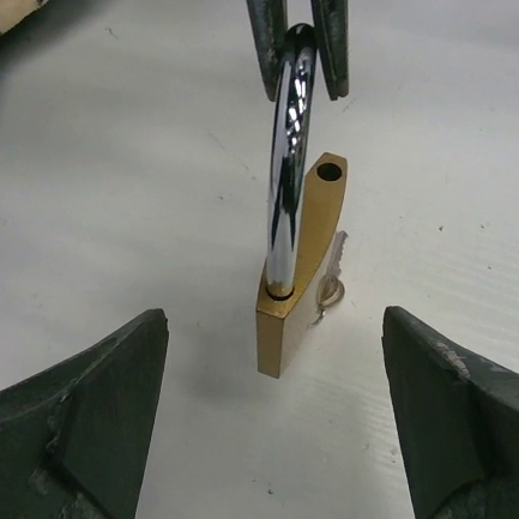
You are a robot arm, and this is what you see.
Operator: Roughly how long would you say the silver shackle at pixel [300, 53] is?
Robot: Around 7.0 cm long.
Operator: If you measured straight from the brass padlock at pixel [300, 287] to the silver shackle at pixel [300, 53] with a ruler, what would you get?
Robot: Best guess: 6.7 cm.
